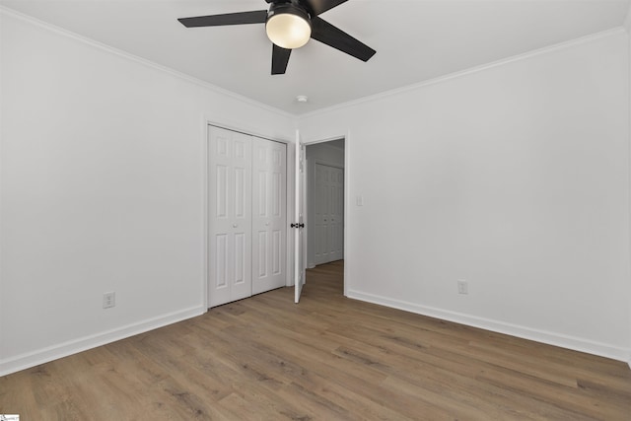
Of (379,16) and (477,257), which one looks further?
(477,257)

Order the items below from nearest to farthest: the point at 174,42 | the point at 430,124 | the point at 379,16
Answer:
the point at 379,16, the point at 174,42, the point at 430,124

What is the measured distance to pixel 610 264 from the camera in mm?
2271

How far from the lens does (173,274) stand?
9.65 feet

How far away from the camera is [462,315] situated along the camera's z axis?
292 cm

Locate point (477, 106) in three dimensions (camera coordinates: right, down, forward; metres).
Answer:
(1.59, -1.01, 2.84)

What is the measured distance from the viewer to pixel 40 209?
7.10 feet

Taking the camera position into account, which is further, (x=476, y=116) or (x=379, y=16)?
(x=476, y=116)

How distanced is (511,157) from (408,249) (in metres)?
1.34

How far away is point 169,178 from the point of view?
290 centimetres

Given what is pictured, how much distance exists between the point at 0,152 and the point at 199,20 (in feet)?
5.56

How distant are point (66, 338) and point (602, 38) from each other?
15.9 feet

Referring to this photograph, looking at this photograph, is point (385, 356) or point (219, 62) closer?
point (385, 356)

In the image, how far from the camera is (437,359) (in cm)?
223

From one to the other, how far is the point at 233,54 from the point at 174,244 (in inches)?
74.9

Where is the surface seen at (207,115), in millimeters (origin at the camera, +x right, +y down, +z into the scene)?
(-1195, -1047, 3213)

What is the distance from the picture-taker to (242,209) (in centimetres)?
364

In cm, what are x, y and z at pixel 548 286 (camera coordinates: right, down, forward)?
(200, 65, 249)

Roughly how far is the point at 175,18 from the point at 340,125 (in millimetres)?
2211

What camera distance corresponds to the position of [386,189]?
344cm

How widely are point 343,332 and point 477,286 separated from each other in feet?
4.55

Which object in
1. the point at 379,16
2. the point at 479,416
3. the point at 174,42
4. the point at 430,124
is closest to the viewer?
the point at 479,416

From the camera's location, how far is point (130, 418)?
5.26ft
